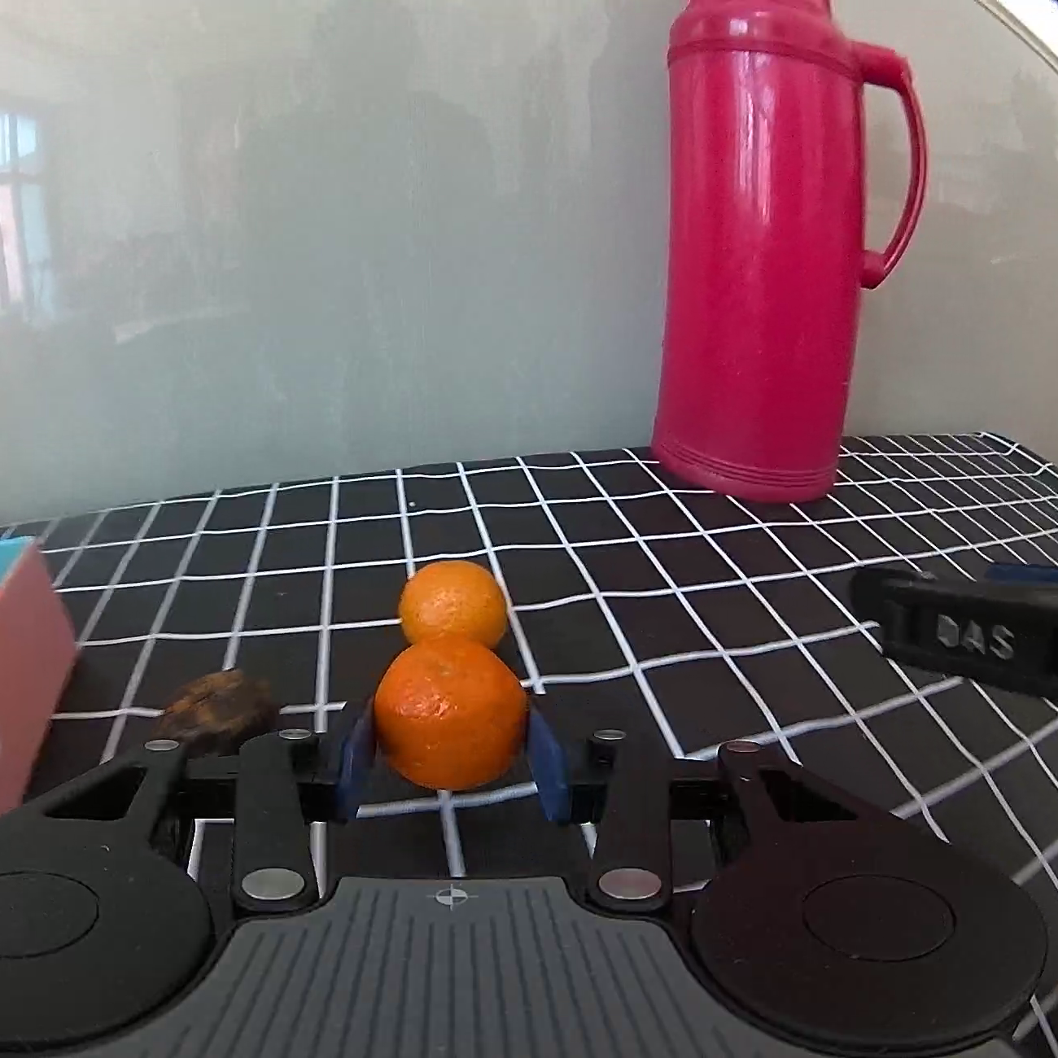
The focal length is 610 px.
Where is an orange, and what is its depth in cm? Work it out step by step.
Position in the image: (450, 706)
Opposite edges: (450, 636), (450, 789)
Size in the image = 789 − 636 = 153 px
Real size ≈ 3.5 cm
Depth = focal length × real size ÷ size in the image = 610 × 3.5 ÷ 153 = 14.0 cm
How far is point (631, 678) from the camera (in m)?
0.218
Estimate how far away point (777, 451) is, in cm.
32.7
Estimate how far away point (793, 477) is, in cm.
33.0
